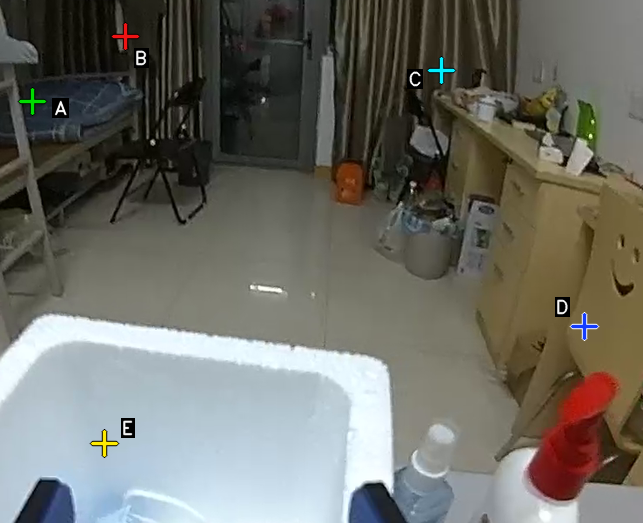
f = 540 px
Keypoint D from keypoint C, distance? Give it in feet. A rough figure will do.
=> ~9 ft
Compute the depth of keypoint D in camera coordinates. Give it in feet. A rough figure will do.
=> ~4 ft
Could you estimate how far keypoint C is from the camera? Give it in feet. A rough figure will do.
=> ~11 ft
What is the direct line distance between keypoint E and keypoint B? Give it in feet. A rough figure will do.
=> ~11 ft
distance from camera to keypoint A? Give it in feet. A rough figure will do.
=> ~9 ft
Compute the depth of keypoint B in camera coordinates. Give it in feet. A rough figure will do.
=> ~10 ft
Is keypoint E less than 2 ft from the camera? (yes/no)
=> yes
